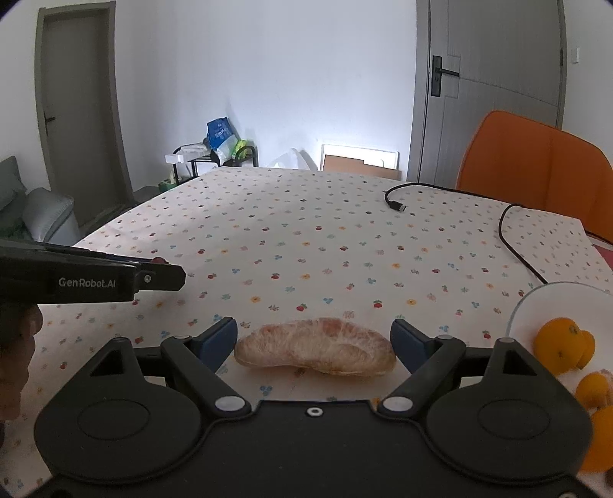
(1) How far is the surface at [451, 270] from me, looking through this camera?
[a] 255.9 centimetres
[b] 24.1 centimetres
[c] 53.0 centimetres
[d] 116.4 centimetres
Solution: b
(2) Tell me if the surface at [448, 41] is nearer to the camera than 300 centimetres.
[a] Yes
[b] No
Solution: a
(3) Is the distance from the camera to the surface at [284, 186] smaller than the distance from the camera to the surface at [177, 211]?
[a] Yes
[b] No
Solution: b
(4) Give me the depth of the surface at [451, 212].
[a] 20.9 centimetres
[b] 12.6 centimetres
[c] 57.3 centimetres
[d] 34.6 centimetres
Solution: d
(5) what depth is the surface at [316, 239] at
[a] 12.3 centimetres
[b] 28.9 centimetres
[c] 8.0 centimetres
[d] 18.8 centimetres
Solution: b
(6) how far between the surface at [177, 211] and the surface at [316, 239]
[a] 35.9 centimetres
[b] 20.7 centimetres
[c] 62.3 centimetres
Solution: b
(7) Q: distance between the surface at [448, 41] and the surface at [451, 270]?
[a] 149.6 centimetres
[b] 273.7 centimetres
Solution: a
